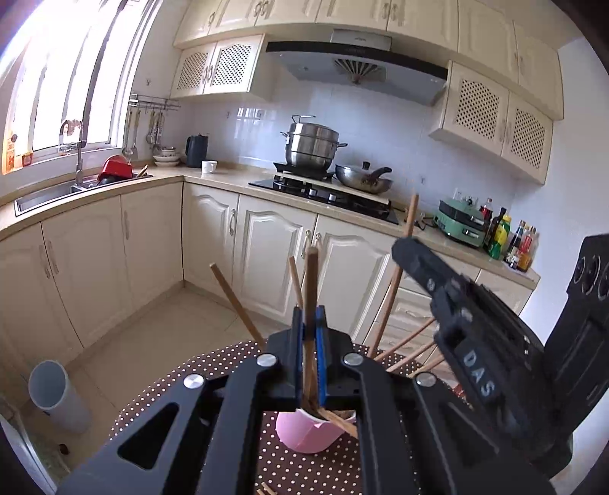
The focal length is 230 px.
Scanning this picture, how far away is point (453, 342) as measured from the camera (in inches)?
3.01

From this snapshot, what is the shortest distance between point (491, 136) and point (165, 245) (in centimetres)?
189.9

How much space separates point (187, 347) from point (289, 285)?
63.2cm

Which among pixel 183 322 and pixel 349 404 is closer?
pixel 349 404

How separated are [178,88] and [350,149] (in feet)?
4.477

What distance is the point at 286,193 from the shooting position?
1.063 m

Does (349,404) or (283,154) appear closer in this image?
(349,404)

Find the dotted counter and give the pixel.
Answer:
(305, 472)

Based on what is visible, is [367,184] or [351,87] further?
[351,87]

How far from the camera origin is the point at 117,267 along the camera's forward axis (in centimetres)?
85.5

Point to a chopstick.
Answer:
(311, 282)

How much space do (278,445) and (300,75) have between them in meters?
1.682

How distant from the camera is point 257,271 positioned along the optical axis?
121.6cm

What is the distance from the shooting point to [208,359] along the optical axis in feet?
0.999

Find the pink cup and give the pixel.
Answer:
(305,434)

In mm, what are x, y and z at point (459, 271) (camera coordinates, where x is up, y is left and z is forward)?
(-77, -681, 886)

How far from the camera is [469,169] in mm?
1159

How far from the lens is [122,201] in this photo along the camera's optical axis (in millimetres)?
788

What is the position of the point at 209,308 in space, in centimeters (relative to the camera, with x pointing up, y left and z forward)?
(-33.2, 60.4, 132.2)

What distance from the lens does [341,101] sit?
1256mm
